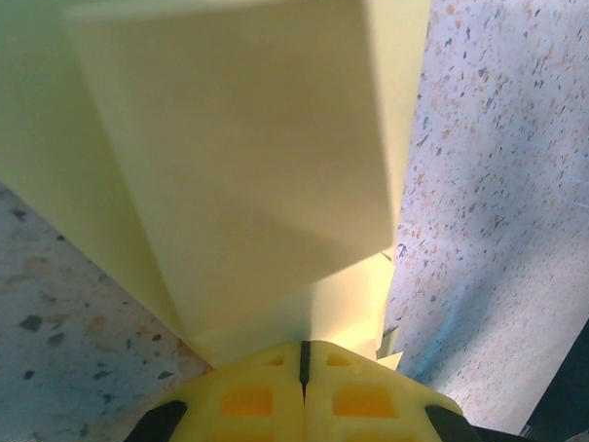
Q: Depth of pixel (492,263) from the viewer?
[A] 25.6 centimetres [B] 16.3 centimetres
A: [B]
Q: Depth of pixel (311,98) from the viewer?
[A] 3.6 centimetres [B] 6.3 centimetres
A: [B]
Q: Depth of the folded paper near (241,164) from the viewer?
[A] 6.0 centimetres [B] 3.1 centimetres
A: [A]
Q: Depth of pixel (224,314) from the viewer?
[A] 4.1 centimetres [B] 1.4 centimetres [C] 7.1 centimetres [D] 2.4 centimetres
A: [C]
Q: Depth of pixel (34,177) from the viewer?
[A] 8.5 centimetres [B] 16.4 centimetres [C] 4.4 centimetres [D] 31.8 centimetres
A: [C]
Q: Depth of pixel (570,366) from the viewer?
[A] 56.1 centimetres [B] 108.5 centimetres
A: [A]
